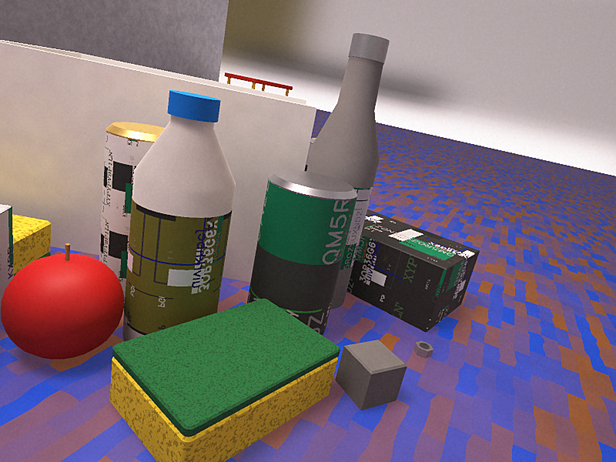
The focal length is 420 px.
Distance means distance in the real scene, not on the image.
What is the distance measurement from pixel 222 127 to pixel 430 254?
218 millimetres

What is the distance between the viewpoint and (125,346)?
0.225m

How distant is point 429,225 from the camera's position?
75.9 centimetres

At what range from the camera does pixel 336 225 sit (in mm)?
293

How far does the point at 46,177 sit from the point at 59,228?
47 mm

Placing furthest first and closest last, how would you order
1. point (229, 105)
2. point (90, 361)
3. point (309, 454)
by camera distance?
point (229, 105), point (90, 361), point (309, 454)

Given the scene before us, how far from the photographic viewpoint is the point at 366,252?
408 mm

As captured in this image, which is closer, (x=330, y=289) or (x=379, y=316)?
(x=330, y=289)

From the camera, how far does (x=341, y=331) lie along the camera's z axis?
355 millimetres

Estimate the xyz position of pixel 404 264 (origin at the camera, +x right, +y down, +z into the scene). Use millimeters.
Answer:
(88, 30, 385)

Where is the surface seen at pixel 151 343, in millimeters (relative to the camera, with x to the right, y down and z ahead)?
(-85, 62, 232)

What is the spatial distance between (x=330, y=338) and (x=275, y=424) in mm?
114

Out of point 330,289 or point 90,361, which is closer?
point 90,361

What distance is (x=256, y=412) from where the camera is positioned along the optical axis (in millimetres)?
216

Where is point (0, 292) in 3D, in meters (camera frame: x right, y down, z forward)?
(-0.203, 0.040, 0.280)

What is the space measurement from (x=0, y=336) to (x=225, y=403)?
169mm

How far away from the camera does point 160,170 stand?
0.800ft

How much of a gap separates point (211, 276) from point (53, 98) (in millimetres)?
220

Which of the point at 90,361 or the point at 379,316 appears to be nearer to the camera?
the point at 90,361

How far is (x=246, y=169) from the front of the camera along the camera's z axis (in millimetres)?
373

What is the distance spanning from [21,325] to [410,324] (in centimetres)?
29.8

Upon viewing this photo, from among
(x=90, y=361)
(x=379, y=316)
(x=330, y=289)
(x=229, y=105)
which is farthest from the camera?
(x=379, y=316)

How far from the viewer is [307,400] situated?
0.835ft
